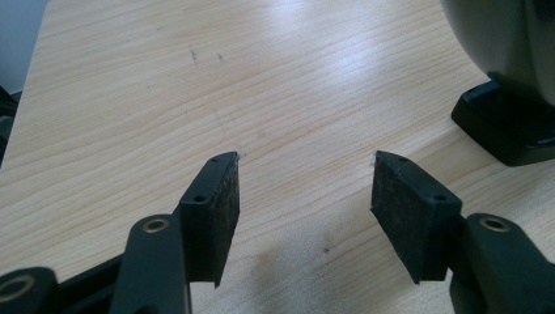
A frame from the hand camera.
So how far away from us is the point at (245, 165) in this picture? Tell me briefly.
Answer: Relative to the camera, the point at (245, 165) sits at a depth of 6.4in.
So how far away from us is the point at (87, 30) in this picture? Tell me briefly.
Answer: Relative to the camera, the point at (87, 30) sits at a depth of 12.1in.
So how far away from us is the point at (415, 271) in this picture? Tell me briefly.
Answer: Relative to the camera, the point at (415, 271) sits at a depth of 3.0in.
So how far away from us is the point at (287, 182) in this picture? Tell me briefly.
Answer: Relative to the camera, the point at (287, 182) sits at a depth of 6.0in.
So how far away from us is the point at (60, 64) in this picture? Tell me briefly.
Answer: Relative to the camera, the point at (60, 64) sits at a depth of 10.6in.
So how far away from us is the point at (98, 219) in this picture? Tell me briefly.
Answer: Relative to the camera, the point at (98, 219) sits at a depth of 6.0in.
